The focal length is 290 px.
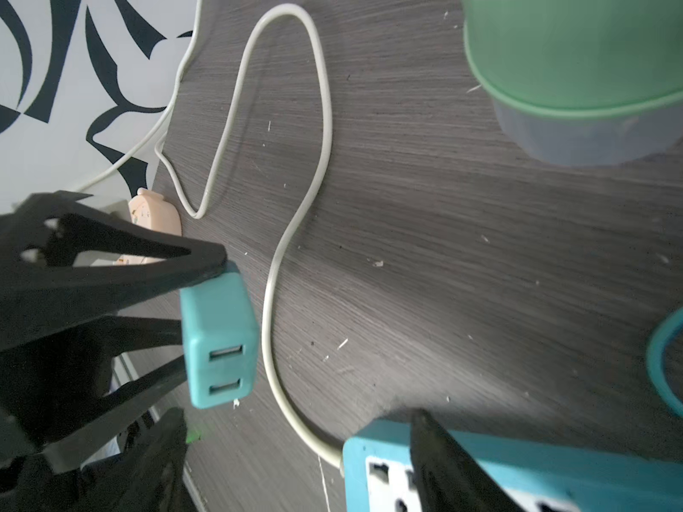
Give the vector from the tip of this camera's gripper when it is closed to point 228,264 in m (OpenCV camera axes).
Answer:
(-0.042, -0.048, 0.032)

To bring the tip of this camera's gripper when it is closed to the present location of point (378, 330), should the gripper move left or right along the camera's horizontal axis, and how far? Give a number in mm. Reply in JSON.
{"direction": "right", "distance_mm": 33}

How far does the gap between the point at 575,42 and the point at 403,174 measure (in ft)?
0.388

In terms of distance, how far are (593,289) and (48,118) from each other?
60.3 centimetres

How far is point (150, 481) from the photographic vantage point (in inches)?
2.73

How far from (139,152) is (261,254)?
0.376m

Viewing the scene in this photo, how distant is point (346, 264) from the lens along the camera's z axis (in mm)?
206

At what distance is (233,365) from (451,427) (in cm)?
12.0

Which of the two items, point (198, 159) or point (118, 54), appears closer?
point (198, 159)

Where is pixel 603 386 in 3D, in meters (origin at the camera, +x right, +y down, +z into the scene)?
(0.107, 0.050, 0.131)

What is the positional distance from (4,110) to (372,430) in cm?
56.0

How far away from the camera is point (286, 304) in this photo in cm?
23.2

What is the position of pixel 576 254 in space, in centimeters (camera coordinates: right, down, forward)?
(10.4, -0.1, 14.2)

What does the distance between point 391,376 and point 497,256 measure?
0.286 feet

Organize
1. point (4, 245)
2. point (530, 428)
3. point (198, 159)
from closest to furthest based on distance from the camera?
1. point (4, 245)
2. point (530, 428)
3. point (198, 159)

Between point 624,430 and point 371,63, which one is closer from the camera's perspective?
point 624,430

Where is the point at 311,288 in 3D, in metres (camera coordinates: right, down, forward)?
(-0.025, 0.023, 0.221)

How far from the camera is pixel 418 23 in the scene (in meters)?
0.200

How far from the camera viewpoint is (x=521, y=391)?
0.145 metres

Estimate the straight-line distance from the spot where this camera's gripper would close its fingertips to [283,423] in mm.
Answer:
147

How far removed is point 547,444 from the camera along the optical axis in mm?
137

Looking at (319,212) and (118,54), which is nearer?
(319,212)

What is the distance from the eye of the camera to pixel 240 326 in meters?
0.105

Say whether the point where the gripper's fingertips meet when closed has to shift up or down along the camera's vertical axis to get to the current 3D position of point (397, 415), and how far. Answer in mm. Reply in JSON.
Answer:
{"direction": "down", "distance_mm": 37}

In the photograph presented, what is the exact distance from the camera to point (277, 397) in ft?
0.713

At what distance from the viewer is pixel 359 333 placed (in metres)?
0.193

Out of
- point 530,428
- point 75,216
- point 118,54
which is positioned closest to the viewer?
point 75,216
